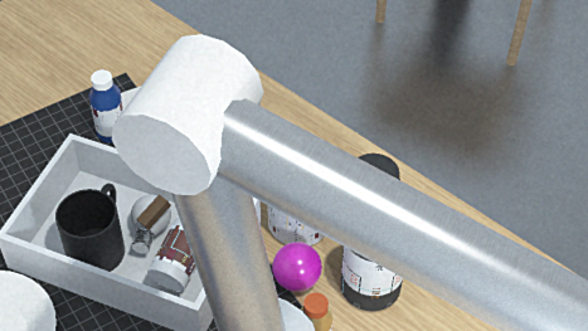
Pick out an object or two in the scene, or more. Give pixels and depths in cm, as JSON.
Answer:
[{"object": "mug", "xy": [90, 220], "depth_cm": 139.6}, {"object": "bulb", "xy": [141, 232], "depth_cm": 136.6}]

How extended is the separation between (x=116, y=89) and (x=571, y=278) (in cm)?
84.0

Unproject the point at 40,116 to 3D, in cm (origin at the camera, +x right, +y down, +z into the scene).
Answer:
(-40.0, -7.8, 155.9)

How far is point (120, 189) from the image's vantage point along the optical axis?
1.463 m

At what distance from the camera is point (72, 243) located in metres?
1.309

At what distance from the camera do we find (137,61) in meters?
1.644

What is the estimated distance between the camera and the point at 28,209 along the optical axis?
4.473 feet

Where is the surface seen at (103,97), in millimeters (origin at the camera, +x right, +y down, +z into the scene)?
(-279, -100, 1455)

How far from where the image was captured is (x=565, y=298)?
800 millimetres

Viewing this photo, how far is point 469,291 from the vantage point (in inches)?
31.70

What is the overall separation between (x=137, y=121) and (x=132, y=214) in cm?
60.5

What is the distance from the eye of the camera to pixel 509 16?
9.280 feet

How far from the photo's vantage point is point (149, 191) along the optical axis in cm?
145.3
